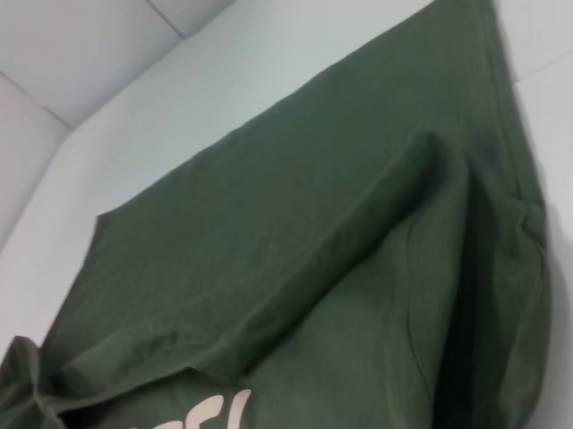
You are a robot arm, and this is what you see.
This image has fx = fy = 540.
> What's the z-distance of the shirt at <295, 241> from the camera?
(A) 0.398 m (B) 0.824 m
A
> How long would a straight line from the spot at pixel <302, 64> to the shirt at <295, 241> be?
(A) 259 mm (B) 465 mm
A
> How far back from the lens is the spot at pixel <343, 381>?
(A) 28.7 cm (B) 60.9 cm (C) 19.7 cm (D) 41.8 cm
A
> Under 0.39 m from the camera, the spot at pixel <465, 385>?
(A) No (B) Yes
B
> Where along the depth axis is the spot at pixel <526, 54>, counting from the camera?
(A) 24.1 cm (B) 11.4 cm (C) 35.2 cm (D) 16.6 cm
C
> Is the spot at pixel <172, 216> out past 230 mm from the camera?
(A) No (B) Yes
B
